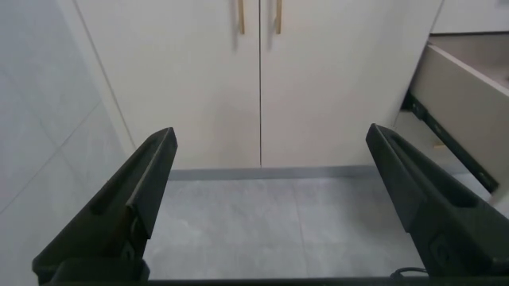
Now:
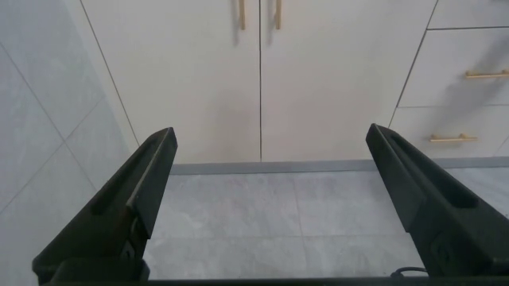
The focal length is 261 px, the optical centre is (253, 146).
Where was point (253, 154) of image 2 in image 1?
[252, 159]
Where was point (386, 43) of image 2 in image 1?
[389, 47]
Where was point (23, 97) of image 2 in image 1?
[15, 104]
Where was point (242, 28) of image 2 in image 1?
[241, 33]
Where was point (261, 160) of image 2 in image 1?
[261, 165]
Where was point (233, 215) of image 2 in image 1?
[232, 222]
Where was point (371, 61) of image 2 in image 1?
[373, 66]
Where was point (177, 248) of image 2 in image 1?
[175, 256]
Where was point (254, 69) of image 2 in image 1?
[253, 74]
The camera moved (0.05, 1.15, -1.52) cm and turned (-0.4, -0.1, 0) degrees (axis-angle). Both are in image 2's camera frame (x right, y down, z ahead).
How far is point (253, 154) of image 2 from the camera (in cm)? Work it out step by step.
Same point in image 1: (252, 159)
Lens distortion: small
With the camera's turn undone = (252, 159) rotated by (0.4, 0.1, 0) degrees = (252, 157)
Shift in y = 157 - 154 = 3 px, too small to triangulate
Depth by eye ~ 90.6 cm
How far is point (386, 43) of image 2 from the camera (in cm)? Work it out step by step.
Same point in image 1: (389, 47)
Lens distortion: small
With the camera's turn undone = (389, 47) rotated by (0.4, 0.1, 0) degrees = (390, 45)
Shift in x = 390 - 386 = 4 px, too small to triangulate
Depth by eye ~ 65.2 cm
